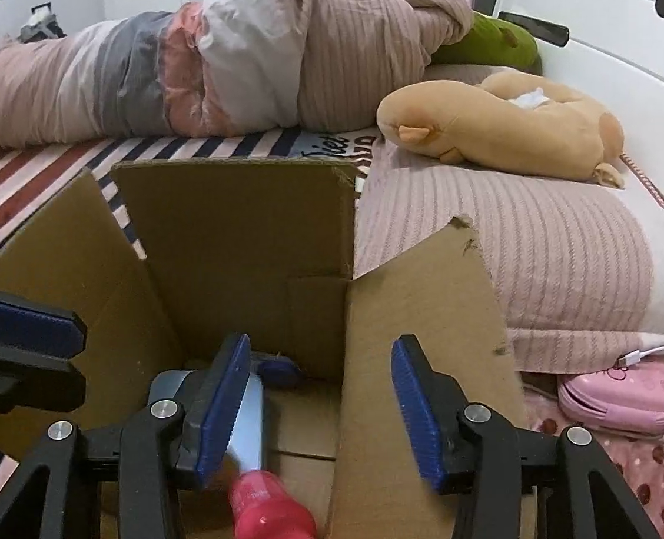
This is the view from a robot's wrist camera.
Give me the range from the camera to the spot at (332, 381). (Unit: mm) Approximately 262mm.
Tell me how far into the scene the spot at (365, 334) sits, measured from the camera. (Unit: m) Approximately 0.155m.
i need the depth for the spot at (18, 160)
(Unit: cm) Approximately 53.8cm.
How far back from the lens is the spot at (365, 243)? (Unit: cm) Approximately 31.6cm.
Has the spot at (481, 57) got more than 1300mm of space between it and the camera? No.
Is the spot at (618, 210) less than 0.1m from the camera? No.
